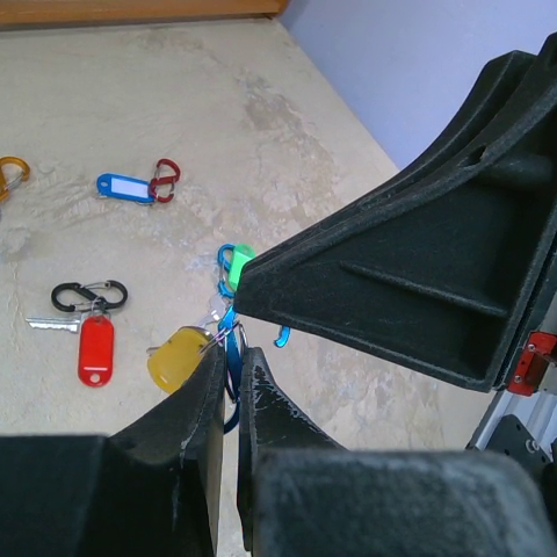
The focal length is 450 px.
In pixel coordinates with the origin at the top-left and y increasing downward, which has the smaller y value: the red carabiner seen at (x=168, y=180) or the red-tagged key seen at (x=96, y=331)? The red carabiner
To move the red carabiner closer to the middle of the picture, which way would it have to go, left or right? Right
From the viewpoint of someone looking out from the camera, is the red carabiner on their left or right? Left
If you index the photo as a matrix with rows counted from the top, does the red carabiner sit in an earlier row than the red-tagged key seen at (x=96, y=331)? Yes
